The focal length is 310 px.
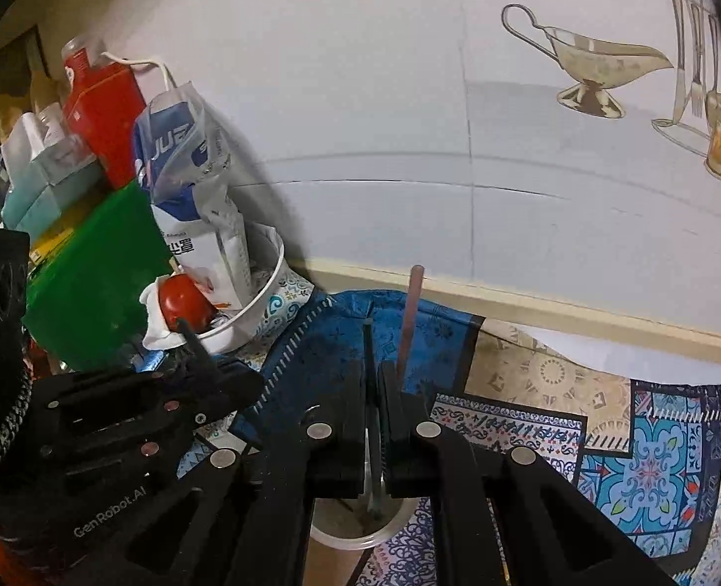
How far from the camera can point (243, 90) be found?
25.2 cm

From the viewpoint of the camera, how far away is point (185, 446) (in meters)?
0.089

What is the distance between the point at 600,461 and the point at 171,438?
0.348 metres

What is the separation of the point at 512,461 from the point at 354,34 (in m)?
0.277

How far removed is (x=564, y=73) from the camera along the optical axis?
5.31 inches

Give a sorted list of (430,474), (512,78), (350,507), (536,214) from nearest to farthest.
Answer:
(430,474) → (512,78) → (350,507) → (536,214)

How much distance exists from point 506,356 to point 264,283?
0.291m

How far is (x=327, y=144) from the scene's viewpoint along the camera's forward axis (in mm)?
275

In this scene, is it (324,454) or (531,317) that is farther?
(531,317)

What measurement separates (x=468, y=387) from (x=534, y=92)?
0.283 meters

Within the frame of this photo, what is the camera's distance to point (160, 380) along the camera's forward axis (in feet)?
0.398

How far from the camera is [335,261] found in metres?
0.410

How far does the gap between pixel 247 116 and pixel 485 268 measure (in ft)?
1.013

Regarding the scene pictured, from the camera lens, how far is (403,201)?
0.960 feet

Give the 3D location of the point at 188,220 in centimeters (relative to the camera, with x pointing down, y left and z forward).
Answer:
(-6.2, 14.8, 22.8)

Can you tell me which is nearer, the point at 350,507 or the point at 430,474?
the point at 430,474

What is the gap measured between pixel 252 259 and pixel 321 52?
25.6 centimetres

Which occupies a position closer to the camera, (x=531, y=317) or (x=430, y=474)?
(x=430, y=474)

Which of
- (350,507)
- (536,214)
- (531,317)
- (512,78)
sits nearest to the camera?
(512,78)

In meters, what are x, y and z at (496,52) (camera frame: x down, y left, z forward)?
(-0.170, -0.095, 0.149)

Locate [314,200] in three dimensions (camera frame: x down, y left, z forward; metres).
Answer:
(-0.107, 0.054, 0.342)

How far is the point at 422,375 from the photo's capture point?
1.057 ft

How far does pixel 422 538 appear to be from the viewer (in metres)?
0.206
